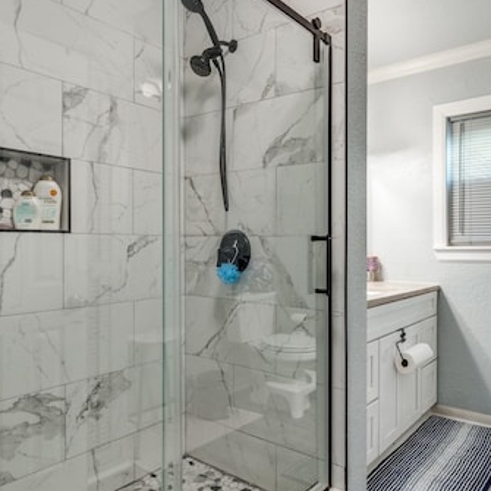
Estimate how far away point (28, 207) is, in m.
1.62
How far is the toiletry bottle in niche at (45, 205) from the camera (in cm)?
167.6
